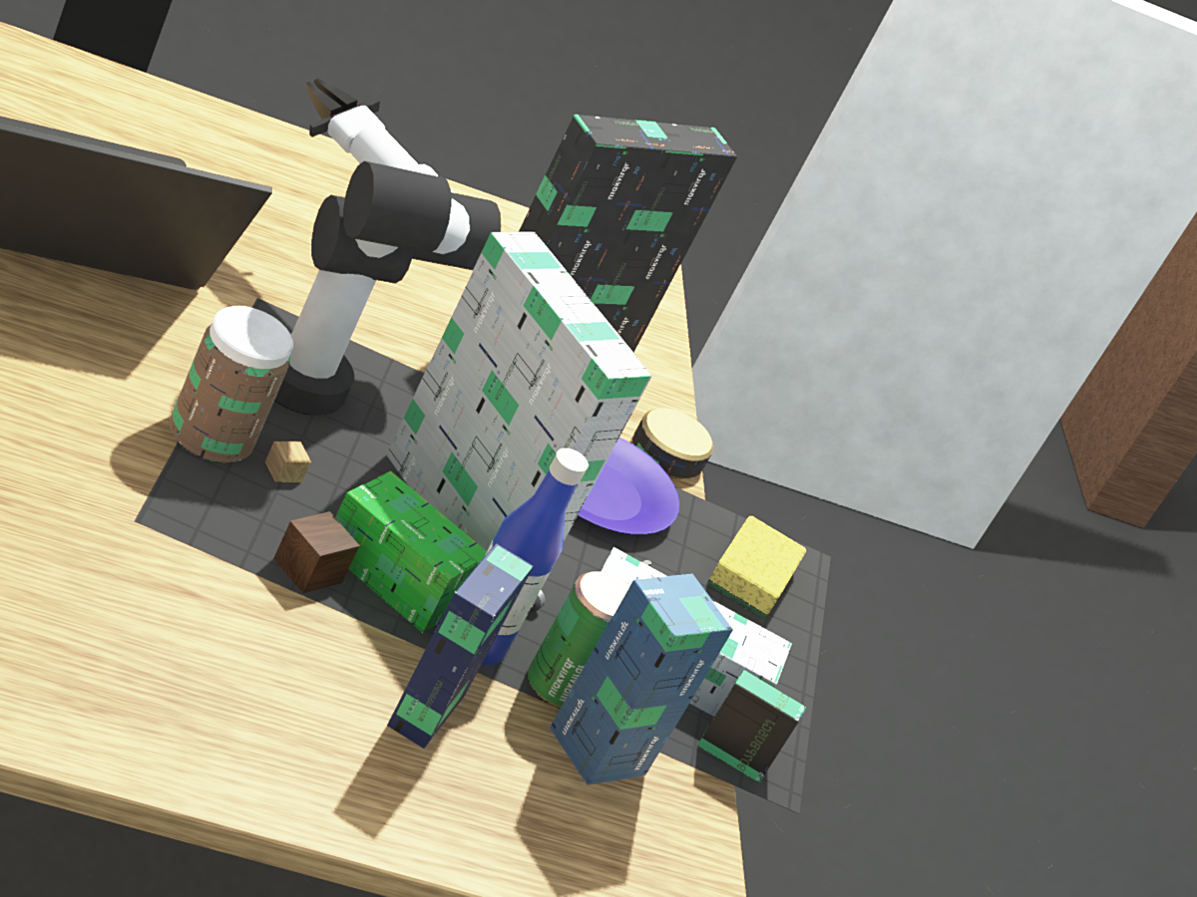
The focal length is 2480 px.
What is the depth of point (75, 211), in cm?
243.3
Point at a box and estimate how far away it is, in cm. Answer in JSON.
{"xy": [751, 726], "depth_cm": 230.8}
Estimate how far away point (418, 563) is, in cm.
227.8
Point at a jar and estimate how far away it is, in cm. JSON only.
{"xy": [231, 385], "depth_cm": 231.0}
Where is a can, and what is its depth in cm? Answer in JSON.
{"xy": [674, 443], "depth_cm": 266.3}
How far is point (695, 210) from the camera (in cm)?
267.9
